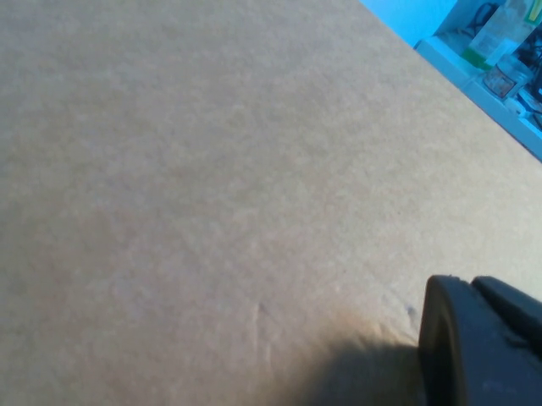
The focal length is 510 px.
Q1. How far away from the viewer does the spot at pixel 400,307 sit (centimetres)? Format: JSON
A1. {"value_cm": 14.3}

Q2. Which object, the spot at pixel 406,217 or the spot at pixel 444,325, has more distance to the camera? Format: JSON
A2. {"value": "spot at pixel 406,217"}

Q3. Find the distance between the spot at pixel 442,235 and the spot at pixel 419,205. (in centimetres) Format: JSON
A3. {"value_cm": 1.3}

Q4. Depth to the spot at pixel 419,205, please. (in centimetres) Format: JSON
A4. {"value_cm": 17.4}

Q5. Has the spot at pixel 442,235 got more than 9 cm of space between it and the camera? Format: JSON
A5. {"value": true}

